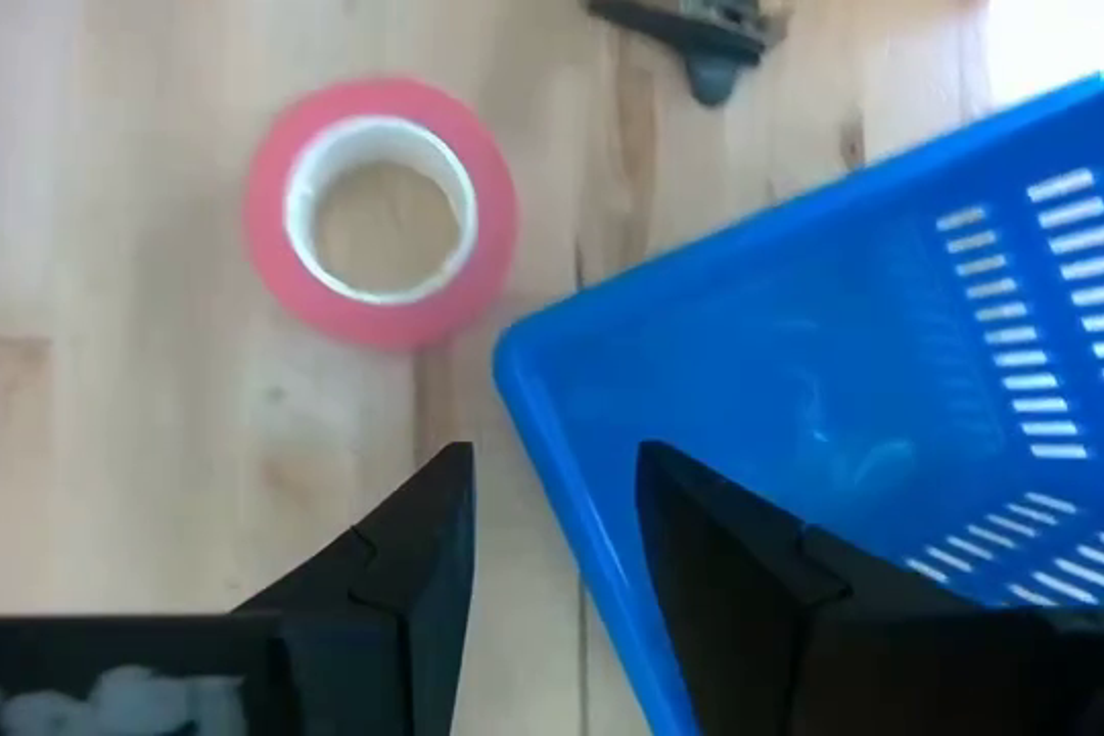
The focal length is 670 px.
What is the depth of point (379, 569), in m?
0.067
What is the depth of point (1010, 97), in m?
0.206
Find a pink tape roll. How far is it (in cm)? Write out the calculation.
Location: (369, 121)
Edges: (250, 180), (513, 242)
Size in the image = √((513 − 250)² + (242 − 180)²) = 270 px
Physical size ≈ 6.0 cm
Depth = focal length × physical size ÷ size in the image = 670 × 6.0 ÷ 270 = 14.9 cm
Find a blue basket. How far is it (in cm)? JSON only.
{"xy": [886, 350], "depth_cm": 19.2}
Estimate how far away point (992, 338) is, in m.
0.190
